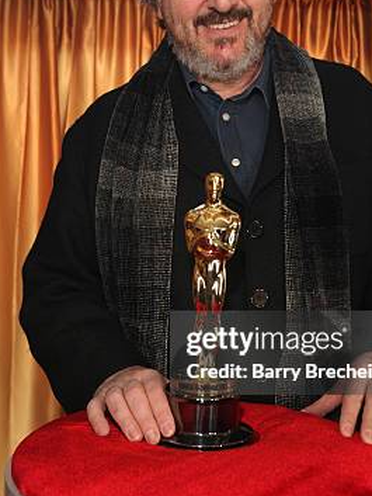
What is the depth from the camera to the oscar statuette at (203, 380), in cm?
99.4
